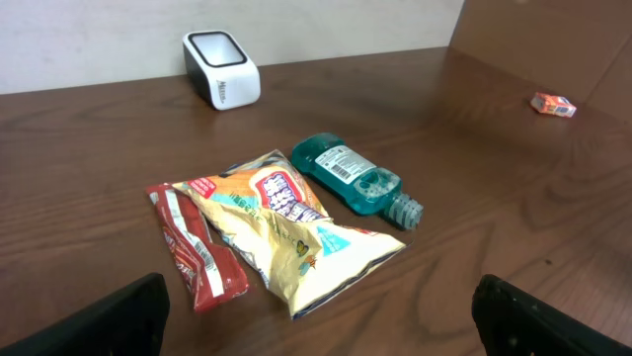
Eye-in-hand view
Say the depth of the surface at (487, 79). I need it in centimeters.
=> About 84.1 centimeters.
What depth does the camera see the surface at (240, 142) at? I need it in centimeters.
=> About 46.0 centimeters.
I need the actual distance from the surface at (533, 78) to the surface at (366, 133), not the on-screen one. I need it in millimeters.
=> About 621 millimeters.
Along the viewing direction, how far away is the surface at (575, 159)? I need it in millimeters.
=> About 563 millimeters.
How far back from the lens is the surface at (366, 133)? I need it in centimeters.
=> About 52.7 centimeters.
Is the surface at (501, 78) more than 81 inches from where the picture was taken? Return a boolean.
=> False
